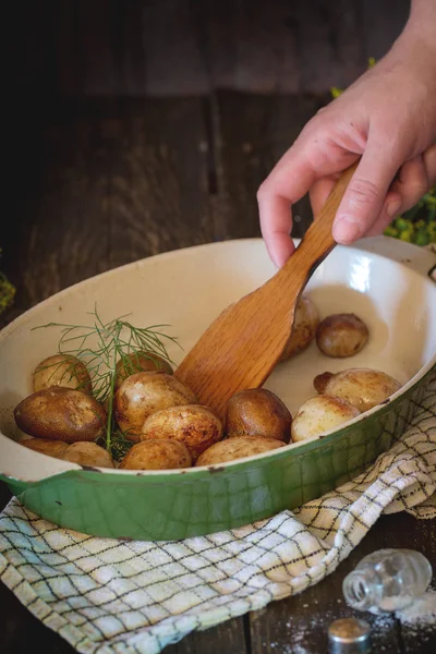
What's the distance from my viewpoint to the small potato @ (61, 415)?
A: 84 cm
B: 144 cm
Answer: A: 84 cm
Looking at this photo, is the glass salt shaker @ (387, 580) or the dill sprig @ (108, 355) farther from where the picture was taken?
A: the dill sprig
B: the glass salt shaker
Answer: A: the dill sprig
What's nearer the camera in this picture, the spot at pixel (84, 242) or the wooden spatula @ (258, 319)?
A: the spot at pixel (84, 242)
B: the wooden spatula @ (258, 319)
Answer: B: the wooden spatula @ (258, 319)
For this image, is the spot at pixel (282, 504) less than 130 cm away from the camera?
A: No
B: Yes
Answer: B: Yes
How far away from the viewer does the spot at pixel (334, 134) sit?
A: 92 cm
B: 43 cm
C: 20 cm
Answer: A: 92 cm
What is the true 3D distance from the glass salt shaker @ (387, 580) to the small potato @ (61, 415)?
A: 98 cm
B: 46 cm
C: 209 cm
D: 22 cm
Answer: D: 22 cm
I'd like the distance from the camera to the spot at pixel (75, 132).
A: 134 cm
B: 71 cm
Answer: A: 134 cm
